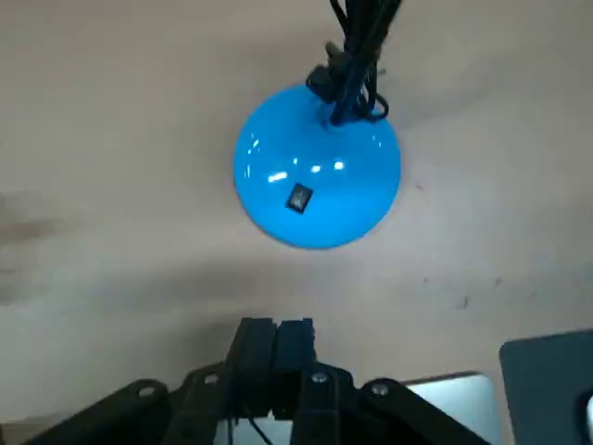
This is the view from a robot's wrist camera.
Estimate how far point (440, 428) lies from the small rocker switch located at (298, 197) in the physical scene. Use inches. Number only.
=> 7.9
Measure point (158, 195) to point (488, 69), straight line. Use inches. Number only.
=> 12.2
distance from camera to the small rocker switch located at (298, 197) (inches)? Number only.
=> 10.5
